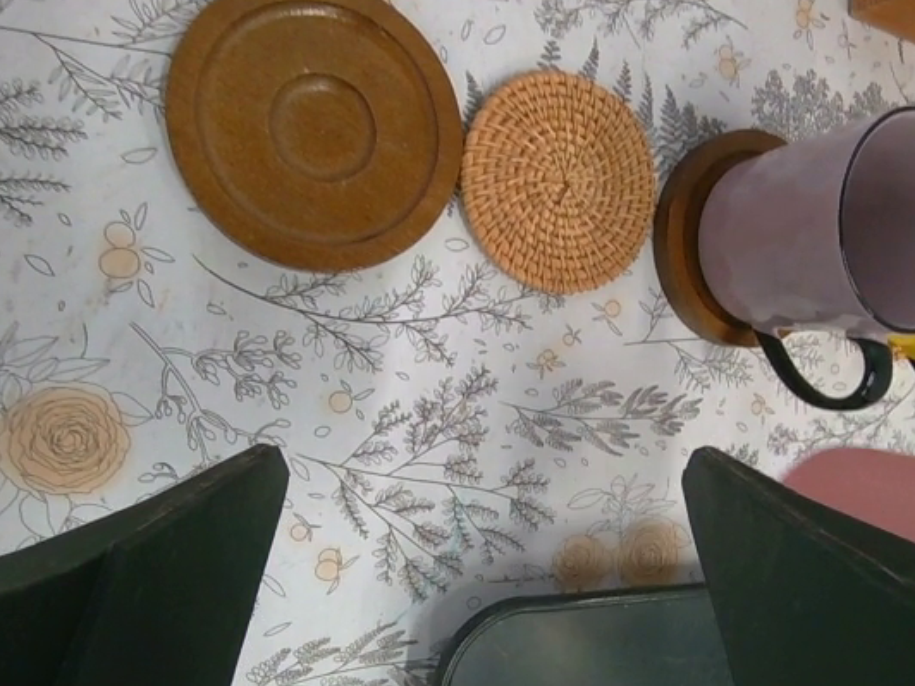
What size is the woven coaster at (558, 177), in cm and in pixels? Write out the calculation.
Real size ≈ 9.5 cm
Edges: (545, 289), (571, 76)
Size in pixels = sqrt((571 - 545)^2 + (289 - 76)^2) = 215 px
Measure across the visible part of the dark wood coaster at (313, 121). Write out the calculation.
Real size ≈ 10.7 cm
Edges: (167, 122), (460, 122)
Size in pixels = 460 - 167 = 293 px
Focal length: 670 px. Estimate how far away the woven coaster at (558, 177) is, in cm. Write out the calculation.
Depth = focal length * real size / size in pixels = 670 * 9.5 / 215 = 29.6 cm
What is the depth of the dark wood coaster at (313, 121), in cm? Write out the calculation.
Depth = focal length * real size / size in pixels = 670 * 10.7 / 293 = 24.5 cm
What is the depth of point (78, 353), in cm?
23.2
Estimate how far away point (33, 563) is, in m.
0.082
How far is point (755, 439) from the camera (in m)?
0.362
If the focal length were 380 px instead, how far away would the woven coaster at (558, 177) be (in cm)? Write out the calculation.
Depth = focal length * real size / size in pixels = 380 * 9.5 / 215 = 16.8 cm
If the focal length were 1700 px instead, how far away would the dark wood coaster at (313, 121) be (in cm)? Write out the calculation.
Depth = focal length * real size / size in pixels = 1700 * 10.7 / 293 = 62.1 cm
